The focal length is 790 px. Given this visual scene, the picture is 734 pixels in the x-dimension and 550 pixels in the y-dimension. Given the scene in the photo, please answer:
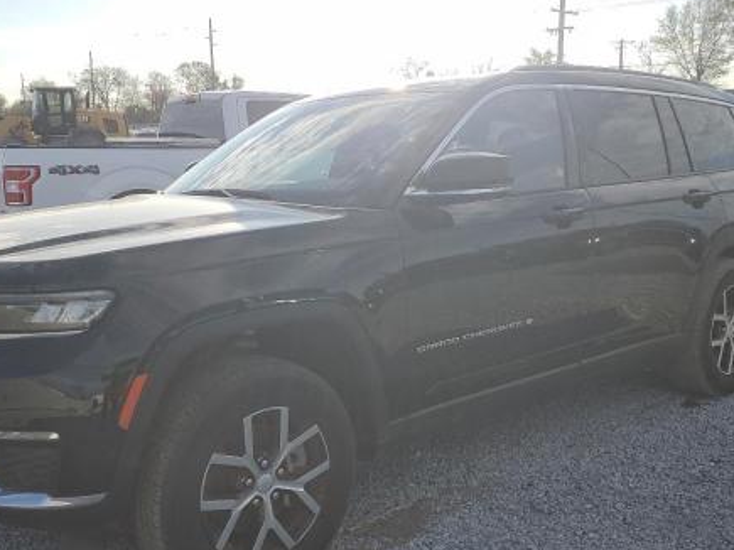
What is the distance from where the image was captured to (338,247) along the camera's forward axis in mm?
2835

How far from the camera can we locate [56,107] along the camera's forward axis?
817 inches

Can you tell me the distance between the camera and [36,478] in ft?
7.49

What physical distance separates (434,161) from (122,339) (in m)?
1.48

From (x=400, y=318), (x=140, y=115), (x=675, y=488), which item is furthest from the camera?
(x=140, y=115)

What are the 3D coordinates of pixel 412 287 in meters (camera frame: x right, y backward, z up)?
(0.17, -3.01, -0.05)

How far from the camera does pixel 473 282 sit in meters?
3.22

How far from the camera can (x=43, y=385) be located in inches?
87.4

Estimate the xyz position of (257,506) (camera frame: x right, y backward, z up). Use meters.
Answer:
(-0.37, -2.63, -0.79)

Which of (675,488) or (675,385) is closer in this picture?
(675,488)

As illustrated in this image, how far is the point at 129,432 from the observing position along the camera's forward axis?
233 cm

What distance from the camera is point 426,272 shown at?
10.0ft

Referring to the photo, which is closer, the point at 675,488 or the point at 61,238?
the point at 61,238

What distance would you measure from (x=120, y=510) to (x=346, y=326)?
96 cm

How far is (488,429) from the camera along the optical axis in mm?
4319

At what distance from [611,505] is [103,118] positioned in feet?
71.4

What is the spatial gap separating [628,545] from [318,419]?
1349mm

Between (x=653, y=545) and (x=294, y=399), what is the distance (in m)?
1.55

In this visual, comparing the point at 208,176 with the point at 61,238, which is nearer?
the point at 61,238

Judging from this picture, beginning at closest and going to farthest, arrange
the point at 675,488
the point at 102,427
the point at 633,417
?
the point at 102,427
the point at 675,488
the point at 633,417

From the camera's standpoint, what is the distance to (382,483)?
366cm

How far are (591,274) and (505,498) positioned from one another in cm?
113

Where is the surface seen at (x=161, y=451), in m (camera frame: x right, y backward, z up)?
(-0.64, -2.40, -0.54)
